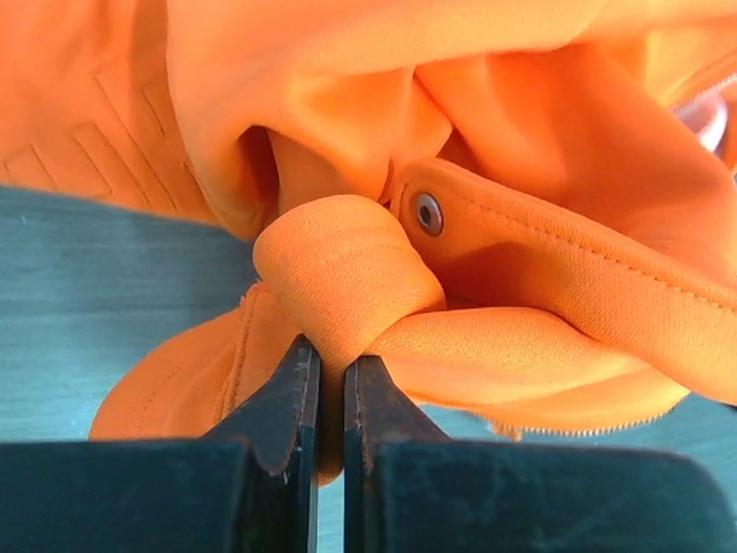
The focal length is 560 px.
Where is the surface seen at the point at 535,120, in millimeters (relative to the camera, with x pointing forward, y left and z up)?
(209, -61, 58)

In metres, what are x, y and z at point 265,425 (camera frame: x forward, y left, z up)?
(0.084, 0.016, -0.023)

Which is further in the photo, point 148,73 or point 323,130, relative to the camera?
point 148,73

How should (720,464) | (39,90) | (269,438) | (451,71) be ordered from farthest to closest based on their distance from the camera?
1. (720,464)
2. (39,90)
3. (451,71)
4. (269,438)

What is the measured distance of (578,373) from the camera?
13.8cm

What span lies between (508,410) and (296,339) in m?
0.065

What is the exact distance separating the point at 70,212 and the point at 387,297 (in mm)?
214

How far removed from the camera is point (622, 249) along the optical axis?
0.429 ft

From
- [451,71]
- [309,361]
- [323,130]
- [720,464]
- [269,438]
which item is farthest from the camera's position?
[720,464]

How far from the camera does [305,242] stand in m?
0.129

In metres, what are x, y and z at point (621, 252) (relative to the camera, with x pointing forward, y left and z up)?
(0.131, -0.058, 0.006)

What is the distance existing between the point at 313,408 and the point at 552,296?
0.078 metres

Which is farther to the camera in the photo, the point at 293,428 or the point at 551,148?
the point at 551,148

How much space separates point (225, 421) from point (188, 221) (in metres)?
0.233

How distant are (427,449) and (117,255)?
0.284 meters

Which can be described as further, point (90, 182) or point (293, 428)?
point (90, 182)

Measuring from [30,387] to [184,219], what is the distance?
0.116 m

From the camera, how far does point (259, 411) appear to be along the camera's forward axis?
90mm

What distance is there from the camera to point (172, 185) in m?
0.288

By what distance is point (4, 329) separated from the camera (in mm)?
261

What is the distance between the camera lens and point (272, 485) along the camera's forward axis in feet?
0.138

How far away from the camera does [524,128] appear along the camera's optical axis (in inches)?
8.24

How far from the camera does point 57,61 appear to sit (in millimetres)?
247
